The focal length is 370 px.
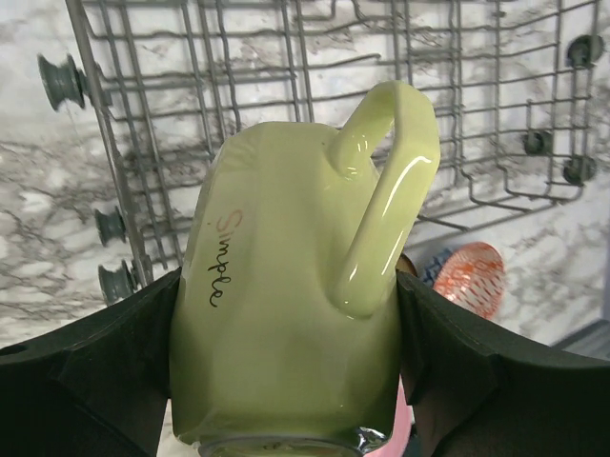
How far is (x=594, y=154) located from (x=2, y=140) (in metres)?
0.726

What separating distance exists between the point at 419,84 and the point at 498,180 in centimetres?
18.0

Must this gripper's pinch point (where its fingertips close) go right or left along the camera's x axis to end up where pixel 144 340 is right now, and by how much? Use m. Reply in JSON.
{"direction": "left", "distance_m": 0.039}

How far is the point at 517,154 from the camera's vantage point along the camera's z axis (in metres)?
0.461

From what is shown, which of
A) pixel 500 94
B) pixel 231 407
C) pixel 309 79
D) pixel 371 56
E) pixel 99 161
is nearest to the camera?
pixel 231 407

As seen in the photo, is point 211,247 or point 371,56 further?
point 371,56

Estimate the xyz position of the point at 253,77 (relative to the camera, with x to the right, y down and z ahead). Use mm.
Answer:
(-48, -135, 322)

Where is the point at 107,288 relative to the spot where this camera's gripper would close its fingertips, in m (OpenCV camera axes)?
(-0.114, 0.014, 0.074)

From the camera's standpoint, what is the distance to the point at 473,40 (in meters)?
0.418

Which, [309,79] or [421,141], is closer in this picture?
[421,141]

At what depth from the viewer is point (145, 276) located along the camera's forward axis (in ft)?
0.762

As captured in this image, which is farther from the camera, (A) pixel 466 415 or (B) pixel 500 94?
(B) pixel 500 94

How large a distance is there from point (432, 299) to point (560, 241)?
0.589 meters

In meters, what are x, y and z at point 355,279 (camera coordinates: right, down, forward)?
(0.013, 0.013, 0.103)

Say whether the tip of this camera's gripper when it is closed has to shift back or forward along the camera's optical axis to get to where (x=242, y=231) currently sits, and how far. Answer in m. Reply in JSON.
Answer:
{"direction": "back", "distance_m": 0.032}

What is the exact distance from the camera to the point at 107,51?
0.273 metres

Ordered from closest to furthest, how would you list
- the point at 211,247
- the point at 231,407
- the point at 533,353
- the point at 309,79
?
the point at 533,353 → the point at 231,407 → the point at 211,247 → the point at 309,79

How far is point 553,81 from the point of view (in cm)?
49.2

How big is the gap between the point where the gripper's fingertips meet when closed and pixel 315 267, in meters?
0.041

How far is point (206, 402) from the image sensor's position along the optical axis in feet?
0.324

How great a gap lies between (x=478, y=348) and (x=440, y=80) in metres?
0.399

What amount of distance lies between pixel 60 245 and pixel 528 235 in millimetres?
570

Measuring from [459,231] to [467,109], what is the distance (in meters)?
0.148

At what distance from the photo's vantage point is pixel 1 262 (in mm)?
273

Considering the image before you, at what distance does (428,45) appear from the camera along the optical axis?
0.392 metres

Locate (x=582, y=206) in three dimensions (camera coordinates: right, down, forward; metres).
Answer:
(0.433, -0.043, 0.583)

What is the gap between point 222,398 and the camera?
0.319 ft
